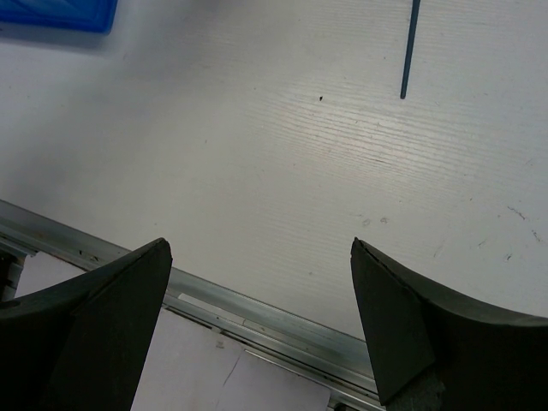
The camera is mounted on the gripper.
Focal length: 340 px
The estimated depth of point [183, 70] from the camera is 35.1 centimeters.
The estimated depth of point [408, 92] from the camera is 29.0 centimeters.
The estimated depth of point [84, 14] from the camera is 34.8 centimeters.
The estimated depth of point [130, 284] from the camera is 10.8 centimeters.
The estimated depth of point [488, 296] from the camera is 26.7 centimeters.
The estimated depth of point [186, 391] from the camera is 32.9 centimeters.
